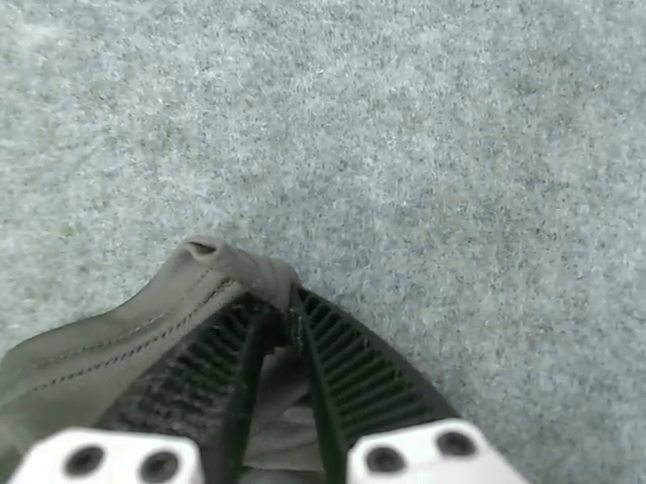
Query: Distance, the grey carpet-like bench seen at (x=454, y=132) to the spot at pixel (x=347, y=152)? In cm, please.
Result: 4.0 cm
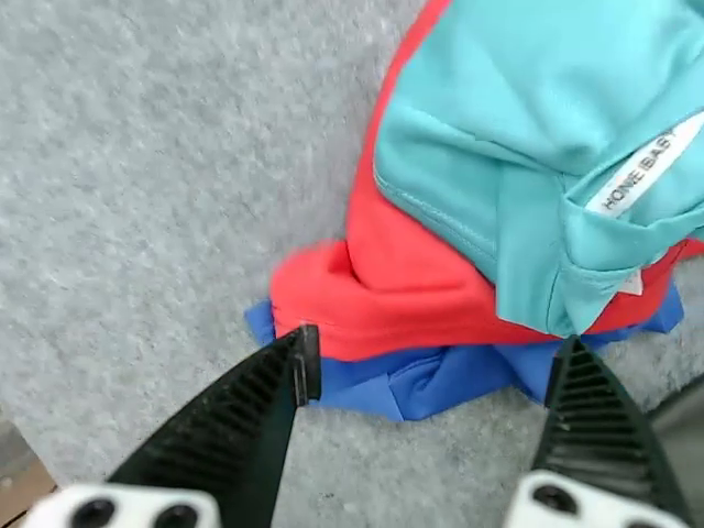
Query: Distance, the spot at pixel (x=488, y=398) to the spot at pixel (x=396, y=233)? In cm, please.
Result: 12.1 cm
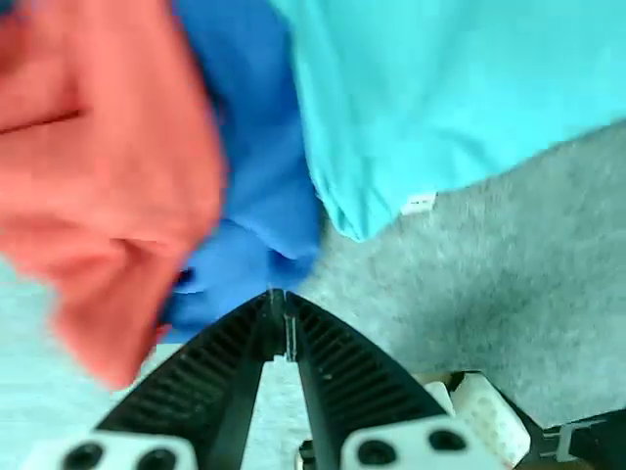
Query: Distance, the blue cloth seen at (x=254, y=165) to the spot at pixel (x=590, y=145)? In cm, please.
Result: 14.8 cm
